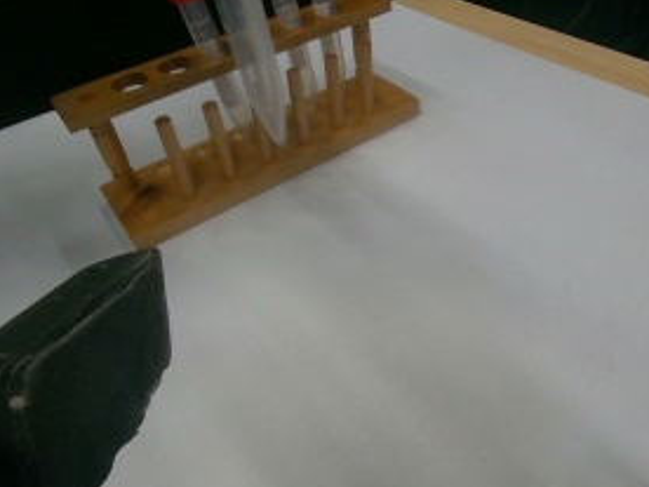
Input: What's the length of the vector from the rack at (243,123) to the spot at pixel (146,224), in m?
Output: 0.106
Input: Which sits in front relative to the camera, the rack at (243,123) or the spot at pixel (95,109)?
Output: spot at pixel (95,109)
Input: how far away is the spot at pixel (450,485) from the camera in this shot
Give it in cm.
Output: 21.3
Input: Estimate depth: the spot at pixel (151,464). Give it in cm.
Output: 23.6
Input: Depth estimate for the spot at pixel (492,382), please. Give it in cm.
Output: 24.3
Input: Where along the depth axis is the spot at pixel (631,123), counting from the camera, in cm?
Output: 37.4
